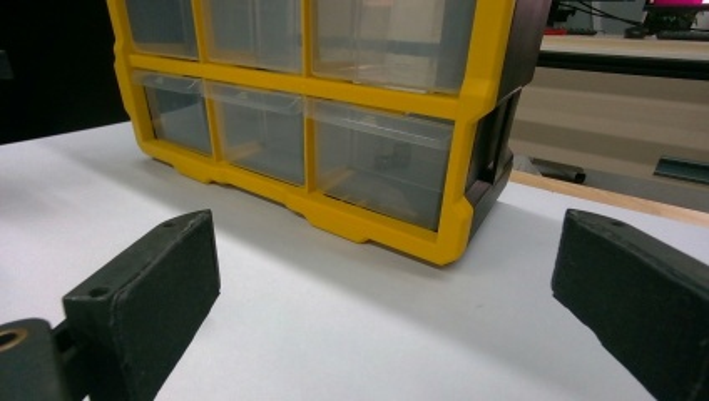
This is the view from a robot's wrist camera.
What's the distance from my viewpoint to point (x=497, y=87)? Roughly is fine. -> Around 0.20 metres.
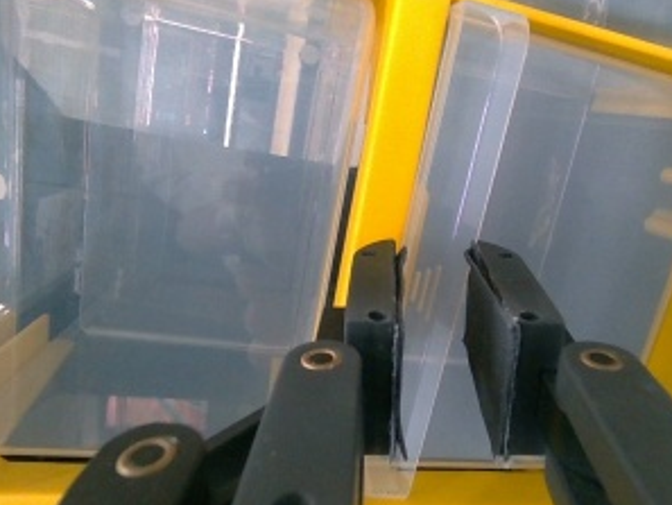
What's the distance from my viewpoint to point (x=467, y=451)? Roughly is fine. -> Around 0.13 metres.
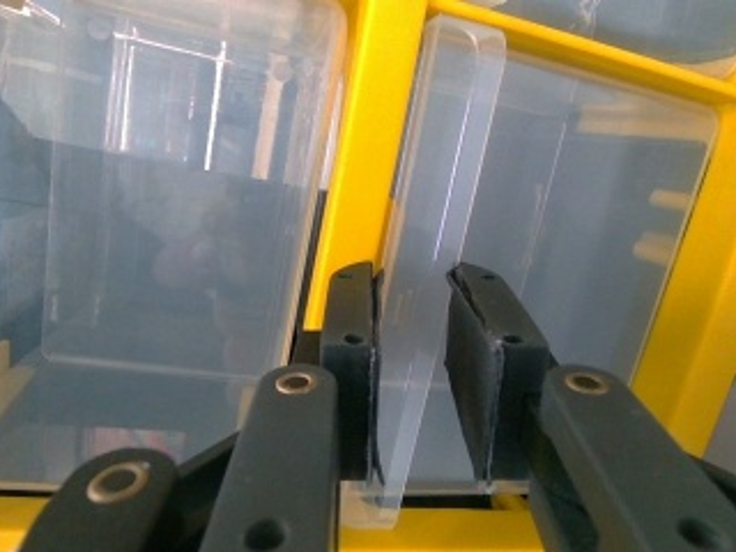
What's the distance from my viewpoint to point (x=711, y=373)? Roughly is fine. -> Around 0.13 metres.
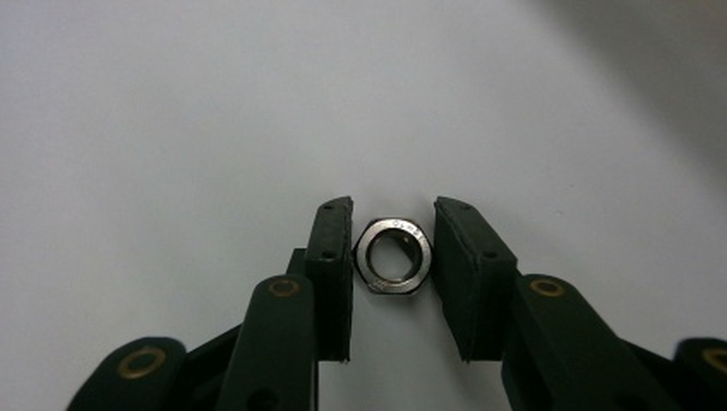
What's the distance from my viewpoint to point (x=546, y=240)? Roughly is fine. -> Around 0.11 metres.
